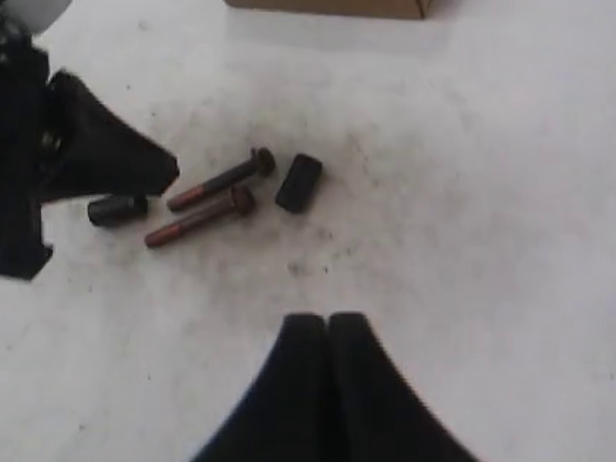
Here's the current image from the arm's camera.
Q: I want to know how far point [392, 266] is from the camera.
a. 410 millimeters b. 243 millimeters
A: a
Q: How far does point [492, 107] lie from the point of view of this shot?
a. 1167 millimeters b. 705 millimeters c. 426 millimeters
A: c
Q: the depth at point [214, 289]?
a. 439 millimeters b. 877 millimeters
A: a
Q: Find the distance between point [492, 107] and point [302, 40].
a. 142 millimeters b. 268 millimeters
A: a
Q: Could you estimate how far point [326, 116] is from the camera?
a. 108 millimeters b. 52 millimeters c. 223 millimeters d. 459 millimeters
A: d
